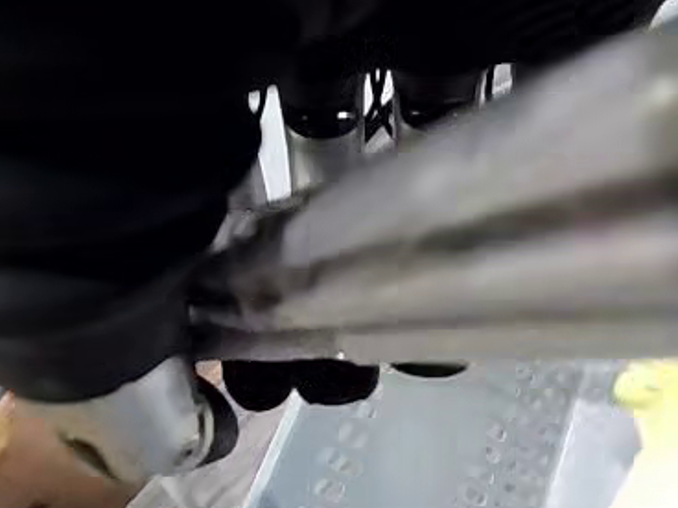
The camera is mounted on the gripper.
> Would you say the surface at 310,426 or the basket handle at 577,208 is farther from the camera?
The surface at 310,426
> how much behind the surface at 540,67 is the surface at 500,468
8.1 inches
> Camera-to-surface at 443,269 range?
2.8 inches
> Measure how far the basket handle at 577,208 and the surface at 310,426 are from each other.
7.8 inches
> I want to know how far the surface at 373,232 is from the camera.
3.0 inches
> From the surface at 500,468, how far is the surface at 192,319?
10.1 inches
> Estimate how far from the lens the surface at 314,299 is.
3.2 inches
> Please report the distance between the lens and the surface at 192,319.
3.7 inches
